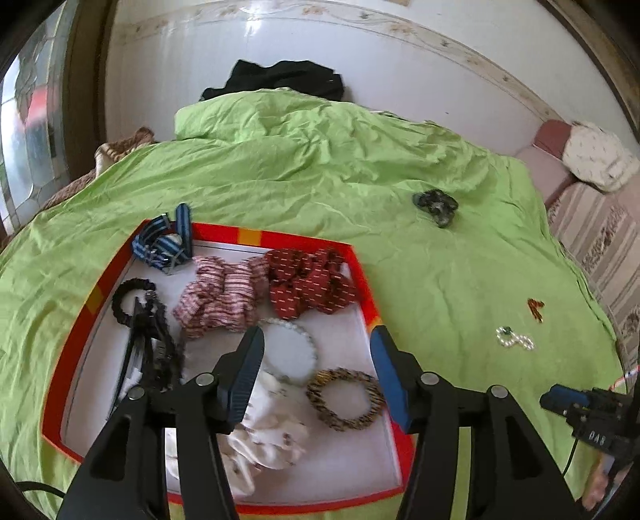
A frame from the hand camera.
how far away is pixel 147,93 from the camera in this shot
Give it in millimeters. 616 millimeters
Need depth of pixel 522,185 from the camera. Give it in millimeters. 508 millimeters
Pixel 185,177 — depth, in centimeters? 38.2 centimeters
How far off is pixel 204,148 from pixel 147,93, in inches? 25.7 inches
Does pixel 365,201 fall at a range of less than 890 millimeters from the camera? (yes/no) Yes
